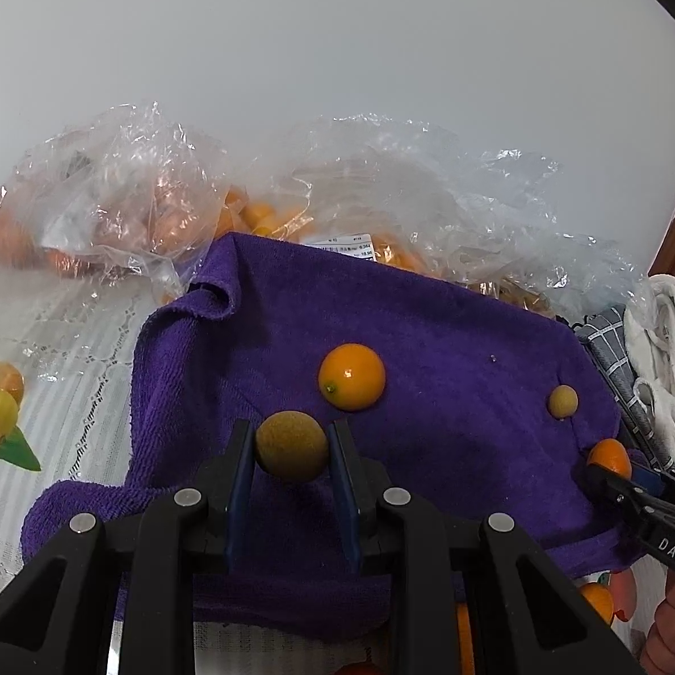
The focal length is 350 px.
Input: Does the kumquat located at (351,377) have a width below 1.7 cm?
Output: no
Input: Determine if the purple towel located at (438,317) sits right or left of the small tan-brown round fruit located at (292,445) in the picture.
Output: right
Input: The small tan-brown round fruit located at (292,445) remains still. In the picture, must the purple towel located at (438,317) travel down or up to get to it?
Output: down
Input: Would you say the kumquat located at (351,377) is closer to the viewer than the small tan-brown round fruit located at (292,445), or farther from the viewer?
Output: farther
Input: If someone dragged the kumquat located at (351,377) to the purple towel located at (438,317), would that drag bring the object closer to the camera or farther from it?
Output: farther
